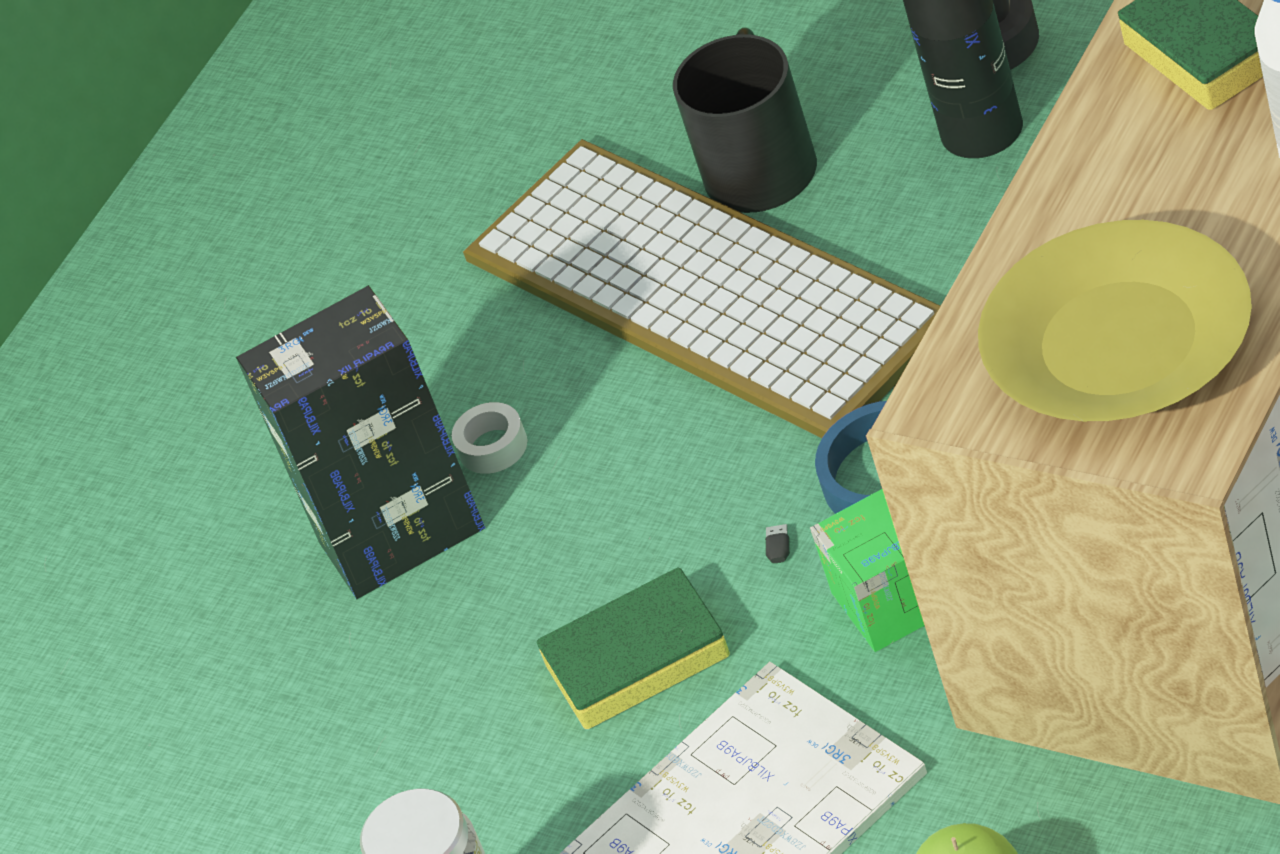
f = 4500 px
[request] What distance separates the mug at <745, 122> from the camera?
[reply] 3.14 m
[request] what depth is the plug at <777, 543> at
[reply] 2.97 m
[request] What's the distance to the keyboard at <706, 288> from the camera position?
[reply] 3.14 m
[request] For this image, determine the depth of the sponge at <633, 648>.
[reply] 2.92 m
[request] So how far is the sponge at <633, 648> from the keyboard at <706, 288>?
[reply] 0.33 m
